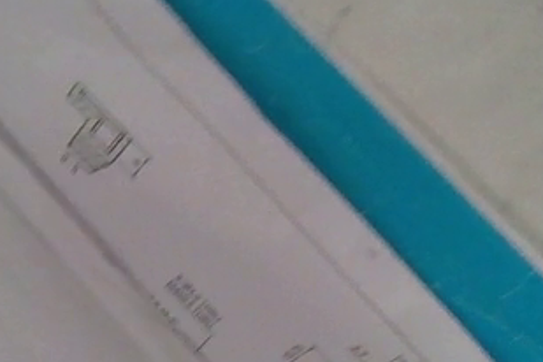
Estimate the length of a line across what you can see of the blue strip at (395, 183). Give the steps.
True size ≈ 1.8 cm
Opposite edges: (364, 215), (425, 154)
Size in the image = √((425 − 364)² + (215 − 154)²) = 86 px
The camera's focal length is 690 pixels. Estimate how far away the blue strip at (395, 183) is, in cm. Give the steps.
Depth = focal length × true size ÷ size in the image = 690 × 1.8 ÷ 86 = 14.4 cm
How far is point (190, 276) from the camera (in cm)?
17.4
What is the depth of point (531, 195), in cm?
13.5
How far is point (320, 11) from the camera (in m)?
0.137
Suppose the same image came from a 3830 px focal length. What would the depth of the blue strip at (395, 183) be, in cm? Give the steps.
Depth = focal length × true size ÷ size in the image = 3830 × 1.8 ÷ 86 = 80.2 cm
